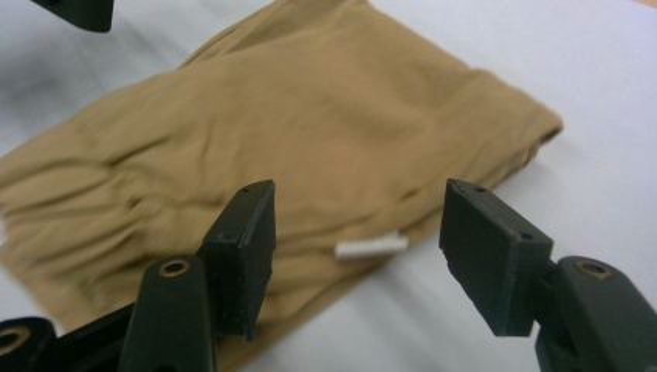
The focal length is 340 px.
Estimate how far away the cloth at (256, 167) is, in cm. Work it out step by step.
Actual size ~ 23.3 cm
Edge pixels: (49, 312), (433, 44)
Size in pixels = sqrt((433 - 49)**2 + (312 - 44)**2) = 468 px
Distance = focal length * actual size / size in pixels = 340 * 23.3 / 468 = 16.9 cm
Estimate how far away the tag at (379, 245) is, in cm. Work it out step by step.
Actual size ~ 3.2 cm
Edge pixels: (335, 254), (408, 240)
Size in pixels = sqrt((408 - 335)**2 + (254 - 240)**2) = 74 px
Distance = focal length * actual size / size in pixels = 340 * 3.2 / 74 = 14.7 cm
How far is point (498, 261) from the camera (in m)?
0.073
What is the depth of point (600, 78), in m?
0.191
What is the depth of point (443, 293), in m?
0.142
